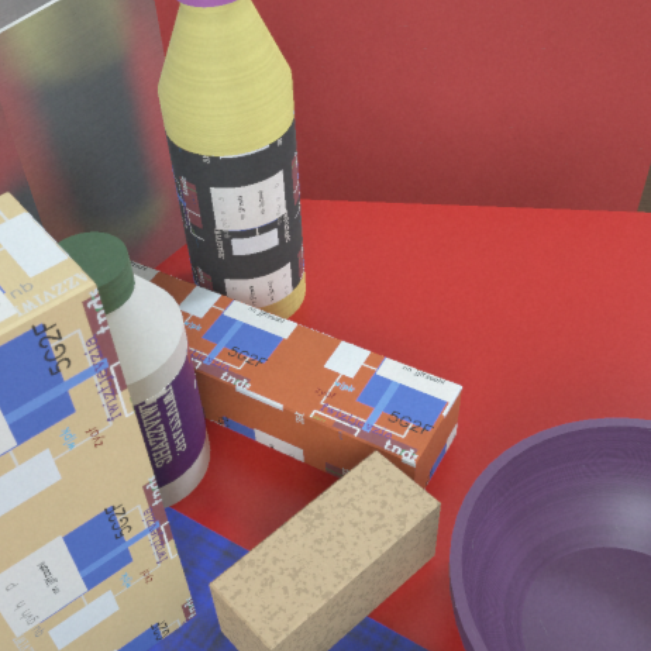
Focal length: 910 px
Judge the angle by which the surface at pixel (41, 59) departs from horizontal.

about 90°

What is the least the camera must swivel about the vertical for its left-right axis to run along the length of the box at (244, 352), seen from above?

about 29°

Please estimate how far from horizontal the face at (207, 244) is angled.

about 90°

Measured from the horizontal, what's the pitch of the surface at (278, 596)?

about 0°

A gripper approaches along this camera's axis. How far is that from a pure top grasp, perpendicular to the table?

about 43°

